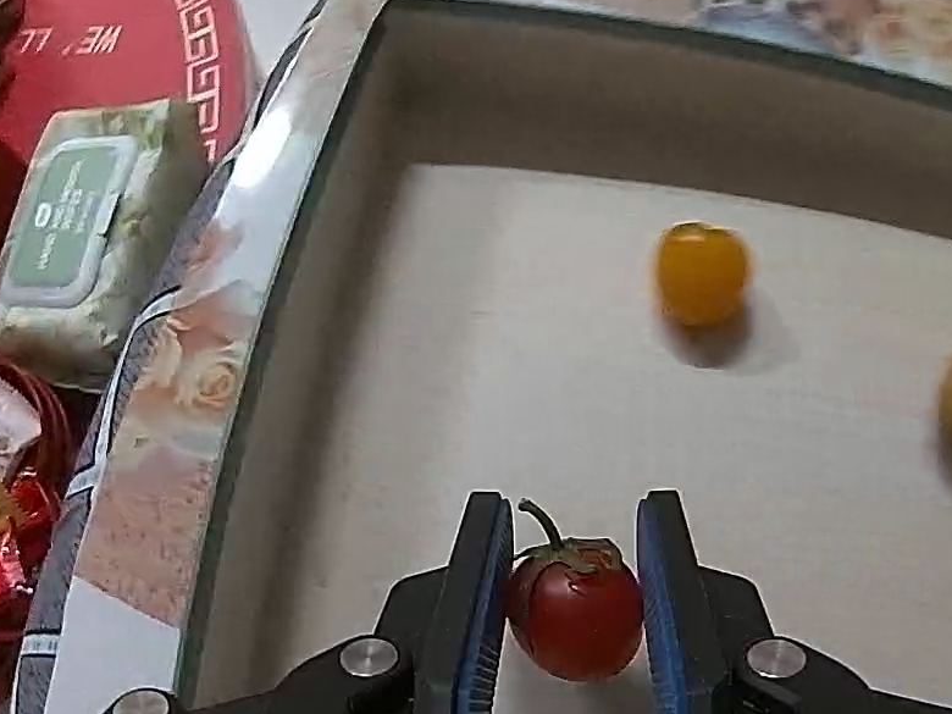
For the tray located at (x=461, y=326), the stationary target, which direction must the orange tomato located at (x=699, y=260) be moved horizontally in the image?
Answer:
left
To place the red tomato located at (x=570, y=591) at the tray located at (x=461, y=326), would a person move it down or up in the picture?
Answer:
up
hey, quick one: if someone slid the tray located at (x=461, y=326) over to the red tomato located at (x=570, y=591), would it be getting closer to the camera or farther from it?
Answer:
closer
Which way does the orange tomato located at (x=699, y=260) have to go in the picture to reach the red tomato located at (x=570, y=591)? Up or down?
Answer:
down
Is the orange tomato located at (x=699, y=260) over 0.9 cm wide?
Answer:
yes
